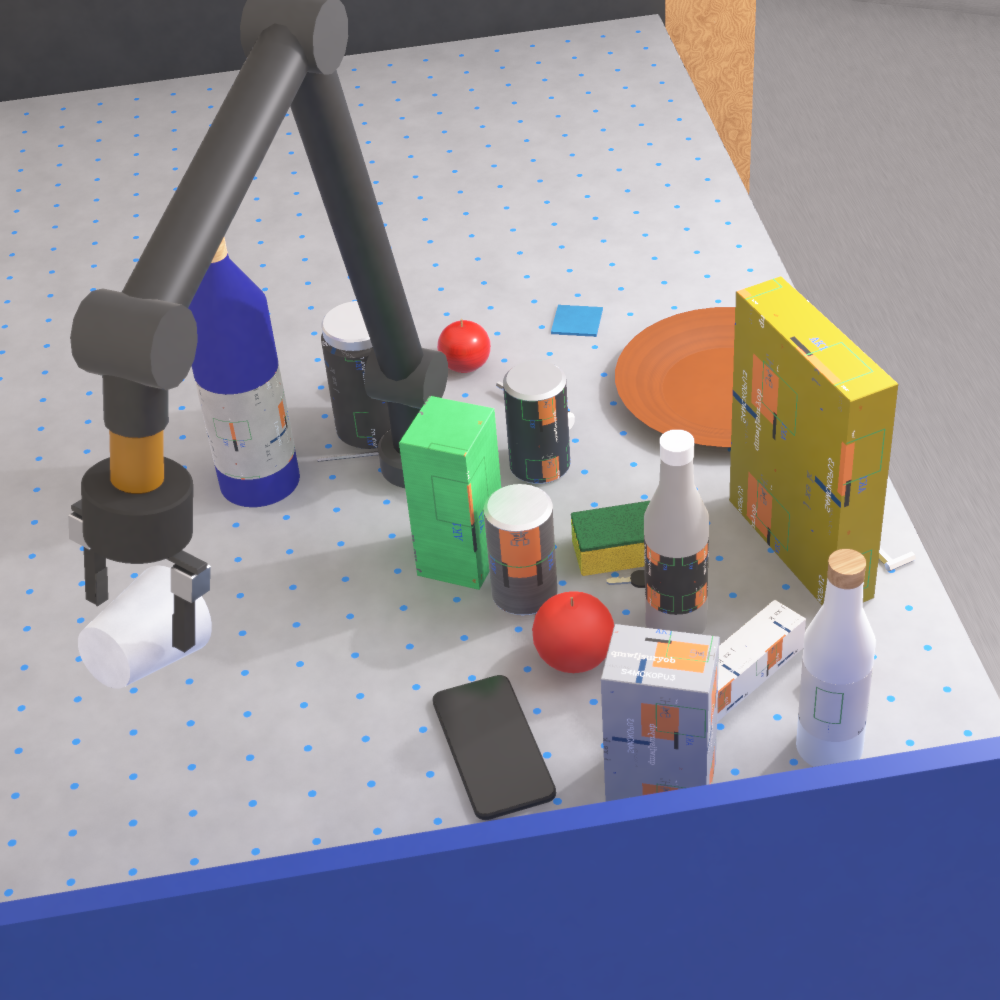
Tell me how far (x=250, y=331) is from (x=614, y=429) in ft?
1.42

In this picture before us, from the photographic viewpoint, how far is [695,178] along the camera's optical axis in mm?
2283

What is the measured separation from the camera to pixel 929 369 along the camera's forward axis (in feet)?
10.12

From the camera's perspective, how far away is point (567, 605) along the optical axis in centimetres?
161.2

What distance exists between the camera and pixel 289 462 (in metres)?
1.84

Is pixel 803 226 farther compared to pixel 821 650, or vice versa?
pixel 803 226

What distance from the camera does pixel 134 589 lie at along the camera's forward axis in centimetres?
140.2

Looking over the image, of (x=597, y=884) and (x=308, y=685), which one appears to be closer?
(x=597, y=884)

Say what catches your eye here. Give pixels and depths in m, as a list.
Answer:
- bottle [836, 668]: 1.450 m

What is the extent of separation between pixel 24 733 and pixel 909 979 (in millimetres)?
836

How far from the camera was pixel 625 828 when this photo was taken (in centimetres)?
125.4

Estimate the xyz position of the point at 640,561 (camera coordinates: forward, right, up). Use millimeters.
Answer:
(1739, 142, -62)

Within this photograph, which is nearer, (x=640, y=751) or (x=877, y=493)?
(x=640, y=751)

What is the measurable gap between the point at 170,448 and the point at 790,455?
71.0 centimetres

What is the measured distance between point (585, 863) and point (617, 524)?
1.725 feet

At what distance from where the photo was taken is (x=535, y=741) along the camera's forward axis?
157.7cm

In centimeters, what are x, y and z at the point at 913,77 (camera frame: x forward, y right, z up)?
(385.7, 92.4, 94.4)

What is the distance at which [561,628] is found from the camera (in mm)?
1600
